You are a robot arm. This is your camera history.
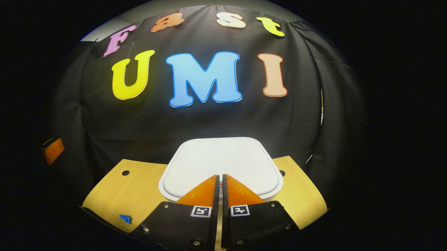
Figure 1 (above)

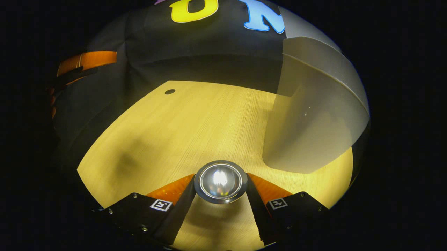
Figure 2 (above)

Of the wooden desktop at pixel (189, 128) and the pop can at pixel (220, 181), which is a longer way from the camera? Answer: the wooden desktop
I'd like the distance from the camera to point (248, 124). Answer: 31.8 cm
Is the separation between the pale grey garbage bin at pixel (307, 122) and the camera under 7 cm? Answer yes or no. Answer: no
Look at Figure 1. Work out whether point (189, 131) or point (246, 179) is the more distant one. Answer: point (189, 131)
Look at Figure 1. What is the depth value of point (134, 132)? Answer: 48.6 cm
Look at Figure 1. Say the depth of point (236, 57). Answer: 44.9 cm
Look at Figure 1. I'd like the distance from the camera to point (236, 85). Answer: 49.8 cm
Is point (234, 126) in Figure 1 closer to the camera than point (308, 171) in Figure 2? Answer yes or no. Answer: no
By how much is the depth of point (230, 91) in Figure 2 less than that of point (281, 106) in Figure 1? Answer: 11.7 cm
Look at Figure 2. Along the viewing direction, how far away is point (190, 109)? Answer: 36.5 cm
